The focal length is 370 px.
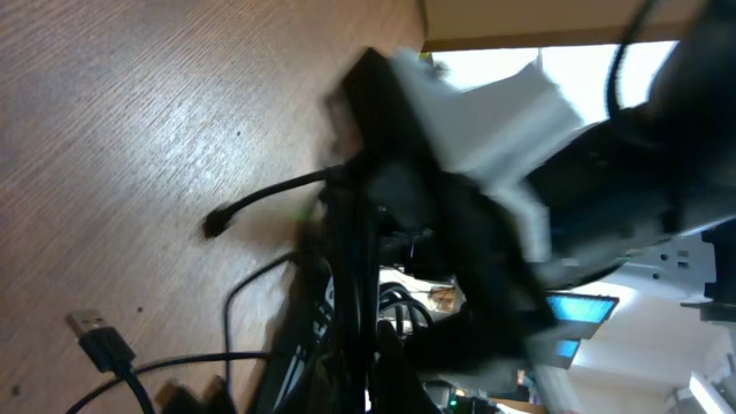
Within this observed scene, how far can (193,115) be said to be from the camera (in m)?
0.25

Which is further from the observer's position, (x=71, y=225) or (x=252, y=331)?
(x=252, y=331)

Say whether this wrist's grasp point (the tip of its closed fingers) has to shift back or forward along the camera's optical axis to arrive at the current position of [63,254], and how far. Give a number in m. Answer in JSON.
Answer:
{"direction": "forward", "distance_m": 0.091}

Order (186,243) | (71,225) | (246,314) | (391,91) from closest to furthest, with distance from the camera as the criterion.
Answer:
(391,91) → (71,225) → (186,243) → (246,314)

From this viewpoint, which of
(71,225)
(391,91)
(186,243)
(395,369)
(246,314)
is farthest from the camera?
(246,314)

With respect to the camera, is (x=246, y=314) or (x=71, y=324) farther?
(x=246, y=314)

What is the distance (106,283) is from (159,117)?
4.02 inches

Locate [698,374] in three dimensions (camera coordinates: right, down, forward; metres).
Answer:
(2.569, 1.297, 2.881)

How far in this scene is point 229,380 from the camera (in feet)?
0.99

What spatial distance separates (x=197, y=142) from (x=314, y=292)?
0.653ft

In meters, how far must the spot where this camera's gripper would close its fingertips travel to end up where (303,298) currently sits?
0.31

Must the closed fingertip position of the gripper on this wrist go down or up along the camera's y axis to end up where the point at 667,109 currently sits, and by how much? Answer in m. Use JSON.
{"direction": "up", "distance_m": 0.064}

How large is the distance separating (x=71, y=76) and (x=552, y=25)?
0.76 meters

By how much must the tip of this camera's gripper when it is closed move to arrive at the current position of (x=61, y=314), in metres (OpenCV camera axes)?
(-0.155, 0.020, 0.092)

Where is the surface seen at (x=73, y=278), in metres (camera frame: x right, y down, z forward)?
(-0.153, 0.037, 0.191)

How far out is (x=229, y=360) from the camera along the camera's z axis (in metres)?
0.30

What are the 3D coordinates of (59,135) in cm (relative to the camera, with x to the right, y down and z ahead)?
(-15.2, -3.6, 18.1)

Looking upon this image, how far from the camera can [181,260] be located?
0.25 m

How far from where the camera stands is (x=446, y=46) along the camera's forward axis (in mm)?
778

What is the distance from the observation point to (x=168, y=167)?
23.8 centimetres

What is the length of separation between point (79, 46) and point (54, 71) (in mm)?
19

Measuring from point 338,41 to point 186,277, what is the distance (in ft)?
1.02

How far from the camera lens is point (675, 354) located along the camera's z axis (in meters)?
2.86

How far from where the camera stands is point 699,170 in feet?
0.39

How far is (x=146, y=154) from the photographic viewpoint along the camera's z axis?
0.22m

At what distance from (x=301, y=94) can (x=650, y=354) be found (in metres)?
3.69

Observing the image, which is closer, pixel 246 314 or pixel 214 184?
pixel 214 184
